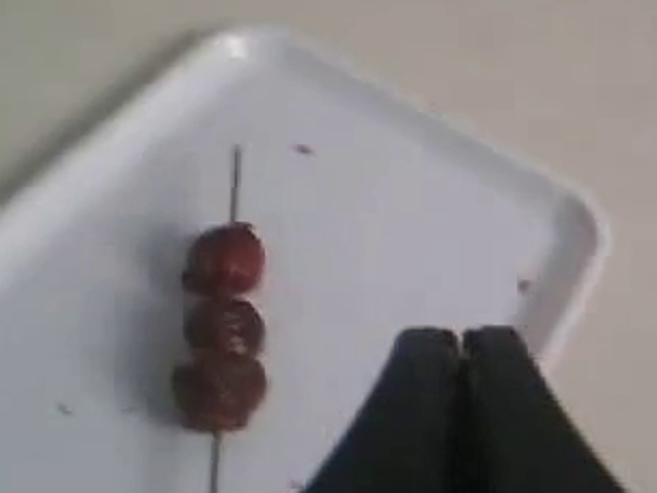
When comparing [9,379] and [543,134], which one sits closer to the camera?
[9,379]

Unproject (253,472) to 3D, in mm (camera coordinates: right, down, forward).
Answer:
(-23, 71, 358)

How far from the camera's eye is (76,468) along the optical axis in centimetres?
35.3

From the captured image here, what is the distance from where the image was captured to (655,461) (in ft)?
1.23

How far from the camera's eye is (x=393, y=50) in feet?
1.58

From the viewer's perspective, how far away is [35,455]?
13.92 inches

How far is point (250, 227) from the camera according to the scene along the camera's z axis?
0.39 meters

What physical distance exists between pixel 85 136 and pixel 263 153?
6.9cm

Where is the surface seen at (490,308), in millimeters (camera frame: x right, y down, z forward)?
(61, 24, 405)

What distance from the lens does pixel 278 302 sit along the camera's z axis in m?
0.40

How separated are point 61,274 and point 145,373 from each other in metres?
0.05

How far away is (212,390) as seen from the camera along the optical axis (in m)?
0.36

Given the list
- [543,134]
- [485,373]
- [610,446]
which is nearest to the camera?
[485,373]

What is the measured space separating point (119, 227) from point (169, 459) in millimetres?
93

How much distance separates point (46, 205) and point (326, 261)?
10.3 cm

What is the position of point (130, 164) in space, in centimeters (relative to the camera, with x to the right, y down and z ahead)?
(-7.6, -3.2, 42.4)

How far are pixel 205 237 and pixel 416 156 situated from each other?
10.7 cm

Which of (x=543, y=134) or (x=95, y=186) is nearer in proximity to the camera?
(x=95, y=186)

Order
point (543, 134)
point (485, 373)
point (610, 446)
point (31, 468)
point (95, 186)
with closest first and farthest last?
point (485, 373) → point (31, 468) → point (610, 446) → point (95, 186) → point (543, 134)

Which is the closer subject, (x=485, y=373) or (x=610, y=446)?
(x=485, y=373)

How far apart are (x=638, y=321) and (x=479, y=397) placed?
1.079ft

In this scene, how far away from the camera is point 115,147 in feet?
1.39

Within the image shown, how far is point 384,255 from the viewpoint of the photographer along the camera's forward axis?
413 millimetres
